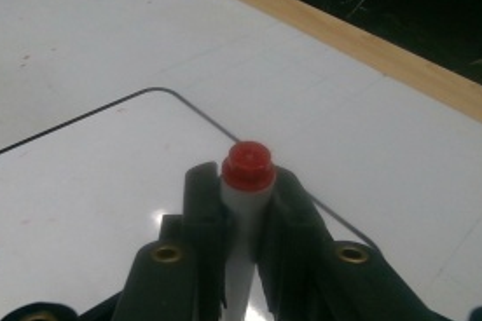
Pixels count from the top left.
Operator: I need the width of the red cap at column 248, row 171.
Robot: 1.1 centimeters
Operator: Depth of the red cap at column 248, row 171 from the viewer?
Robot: 8.2 centimeters
